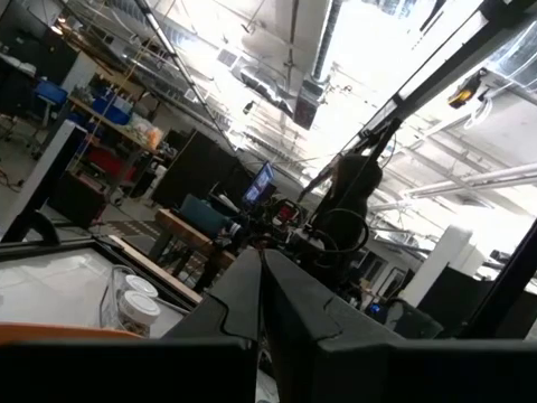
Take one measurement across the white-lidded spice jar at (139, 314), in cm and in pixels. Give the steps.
Physical span ≈ 4.2 cm
Edges: (118, 303), (153, 321)
Apparent span = √((153 − 118)² + (321 − 303)²) = 39 px
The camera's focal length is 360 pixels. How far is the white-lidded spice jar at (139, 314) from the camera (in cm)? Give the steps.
Depth = focal length × physical span ÷ apparent span = 360 × 4.2 ÷ 39 = 38.8 cm
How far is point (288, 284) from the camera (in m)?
0.079
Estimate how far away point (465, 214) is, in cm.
435.5
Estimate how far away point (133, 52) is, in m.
4.852
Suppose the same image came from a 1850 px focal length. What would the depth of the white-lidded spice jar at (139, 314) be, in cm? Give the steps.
Depth = focal length × physical span ÷ apparent span = 1850 × 4.2 ÷ 39 = 199.2 cm
